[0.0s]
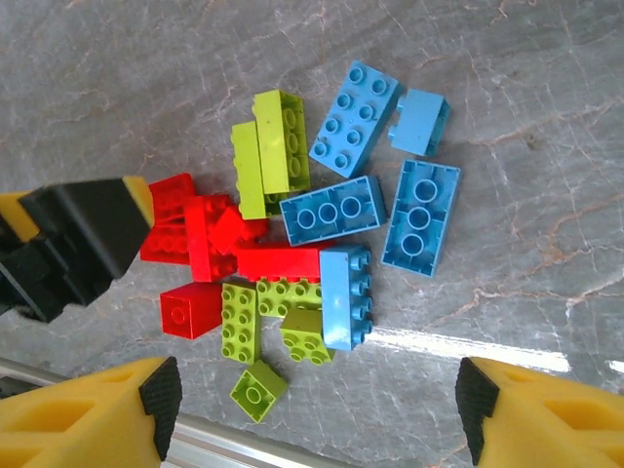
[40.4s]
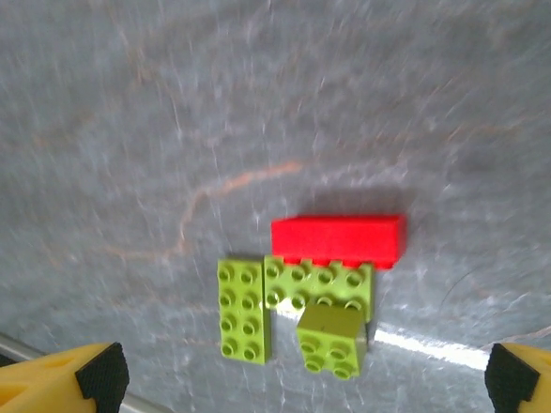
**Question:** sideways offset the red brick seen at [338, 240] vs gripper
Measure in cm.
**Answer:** Right: 1.6 centimeters.

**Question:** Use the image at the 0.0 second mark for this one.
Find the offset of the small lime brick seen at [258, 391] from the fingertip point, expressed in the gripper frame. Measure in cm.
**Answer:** Left: 4.4 centimeters, down: 16.3 centimeters and forward: 13.7 centimeters.

